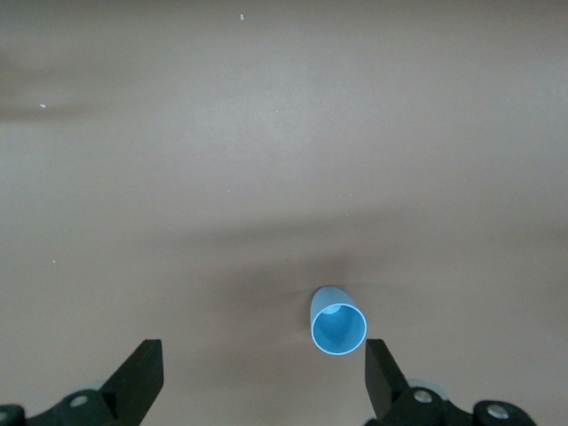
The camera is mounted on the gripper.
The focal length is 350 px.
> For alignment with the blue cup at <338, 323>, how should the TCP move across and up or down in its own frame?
Right: 0.093 m; down: 0.144 m
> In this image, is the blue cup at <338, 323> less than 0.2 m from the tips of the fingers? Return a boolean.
False
